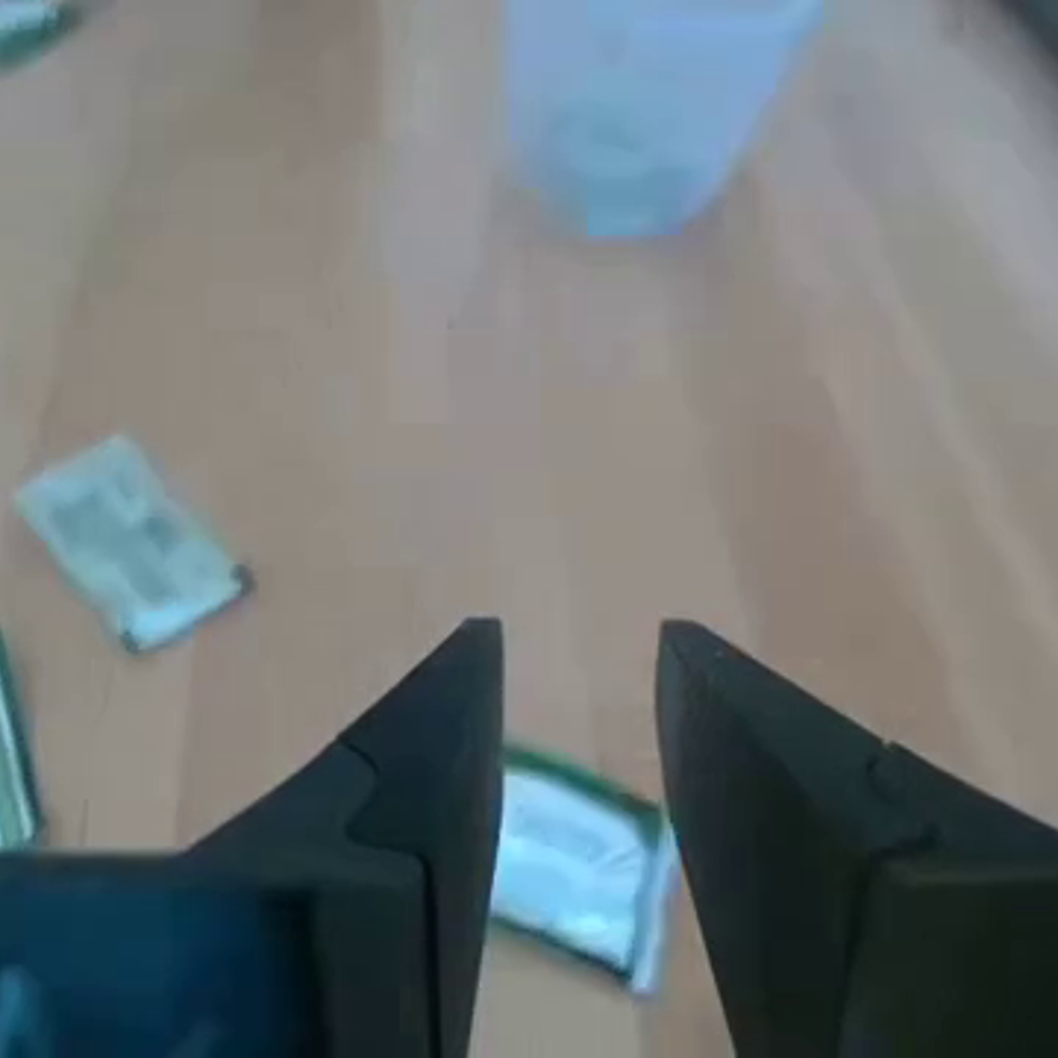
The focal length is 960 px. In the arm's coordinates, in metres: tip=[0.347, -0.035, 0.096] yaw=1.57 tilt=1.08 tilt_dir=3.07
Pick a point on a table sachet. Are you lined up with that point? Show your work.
Table sachet: pixel (568, 856)
Where the gripper would land if lowered straight down: (476, 969)
Gap right in the picture ~ 0.019 m
Gap up in the picture ~ 0.023 m
Picture right, in the arm's axes = (cos(yaw), sin(yaw)) = (cos(1.57), sin(1.57)) = (0.001, 1.000)
Picture up, in the arm's axes = (-sin(yaw), cos(yaw)) = (-1.000, 0.001)
Move = gap right * picture right + gap up * picture up = 0.019 * (0.001, 1.000) + 0.023 * (-1.000, 0.001) = (-0.023, 0.019) m
Target = tip + move = (0.347, -0.035) + (-0.023, 0.019) = (0.324, -0.016) m
Distance to move = sqrt((-0.023)**2 + 0.019**2) = 0.030 m
Lined up (within 0.02 m)? 0.030 >= 0.02, so no
